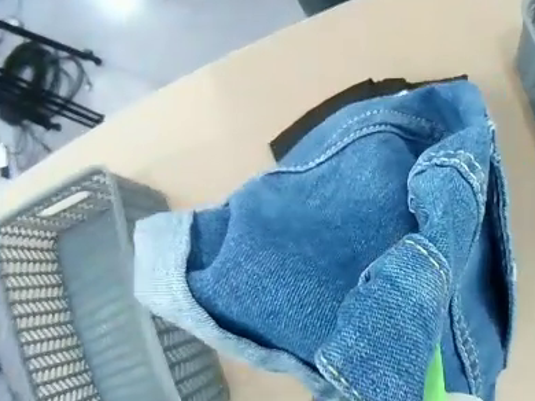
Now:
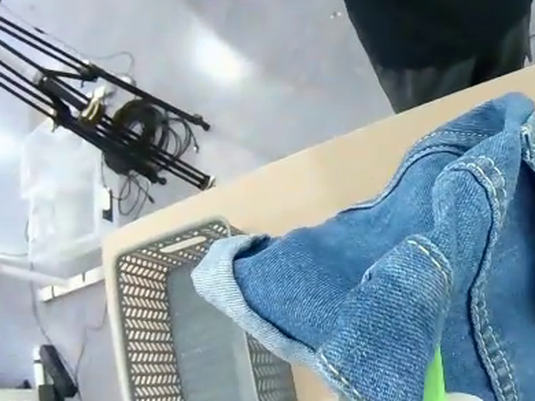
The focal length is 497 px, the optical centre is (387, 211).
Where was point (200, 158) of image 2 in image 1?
[94, 97]
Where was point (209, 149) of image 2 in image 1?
[102, 85]
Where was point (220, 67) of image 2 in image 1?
out of view
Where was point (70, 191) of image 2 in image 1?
out of view
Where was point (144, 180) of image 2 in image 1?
[39, 129]
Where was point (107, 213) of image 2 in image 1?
[5, 170]
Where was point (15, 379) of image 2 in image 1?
out of view
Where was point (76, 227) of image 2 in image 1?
out of view
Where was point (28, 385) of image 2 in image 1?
out of view
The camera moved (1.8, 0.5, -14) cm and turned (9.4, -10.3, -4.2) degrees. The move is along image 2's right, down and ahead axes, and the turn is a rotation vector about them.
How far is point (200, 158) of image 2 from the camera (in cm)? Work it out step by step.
Same point in image 1: (94, 97)
Lens distortion: too large to triangulate
Depth ≈ 192.4 cm
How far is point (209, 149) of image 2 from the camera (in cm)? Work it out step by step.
Same point in image 1: (102, 85)
Lens distortion: too large to triangulate
Depth ≈ 192.1 cm
